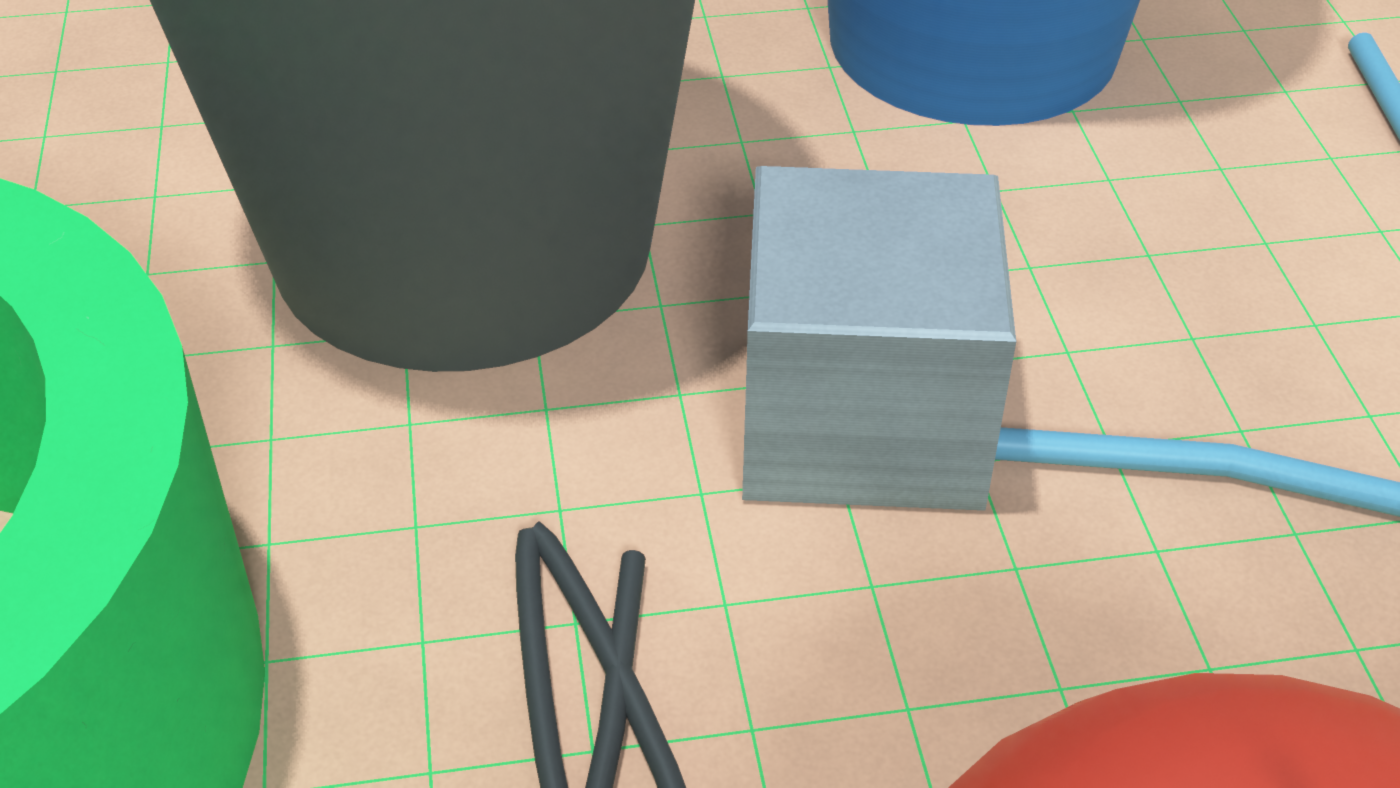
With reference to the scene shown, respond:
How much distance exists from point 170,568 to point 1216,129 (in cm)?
19.9

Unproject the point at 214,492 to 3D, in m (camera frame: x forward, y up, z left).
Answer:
(0.196, -0.011, 0.055)

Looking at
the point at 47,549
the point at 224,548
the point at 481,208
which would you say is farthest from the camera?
the point at 481,208

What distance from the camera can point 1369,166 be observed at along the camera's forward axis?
293mm

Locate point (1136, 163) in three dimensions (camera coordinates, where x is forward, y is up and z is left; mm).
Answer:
(294, 39, -74)

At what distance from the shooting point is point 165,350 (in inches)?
7.50

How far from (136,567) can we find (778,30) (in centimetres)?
18.7

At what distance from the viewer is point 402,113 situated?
0.215 meters

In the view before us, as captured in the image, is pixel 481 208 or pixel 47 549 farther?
pixel 481 208

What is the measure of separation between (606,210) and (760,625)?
63mm

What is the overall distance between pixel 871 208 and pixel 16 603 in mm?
119

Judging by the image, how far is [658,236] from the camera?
280 mm

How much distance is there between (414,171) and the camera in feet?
0.732

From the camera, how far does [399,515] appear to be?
237 mm

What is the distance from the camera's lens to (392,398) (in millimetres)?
253

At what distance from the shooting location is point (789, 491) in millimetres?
237

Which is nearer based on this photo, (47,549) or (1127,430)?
(47,549)

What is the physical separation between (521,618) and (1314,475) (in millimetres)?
109

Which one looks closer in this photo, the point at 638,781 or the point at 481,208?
the point at 638,781

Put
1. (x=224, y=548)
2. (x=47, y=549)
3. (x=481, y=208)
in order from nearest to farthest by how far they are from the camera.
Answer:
(x=47, y=549), (x=224, y=548), (x=481, y=208)

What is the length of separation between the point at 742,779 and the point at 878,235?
7.2 cm

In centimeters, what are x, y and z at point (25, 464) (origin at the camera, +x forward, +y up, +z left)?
(22.6, -0.9, 8.8)

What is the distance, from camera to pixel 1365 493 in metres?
0.236
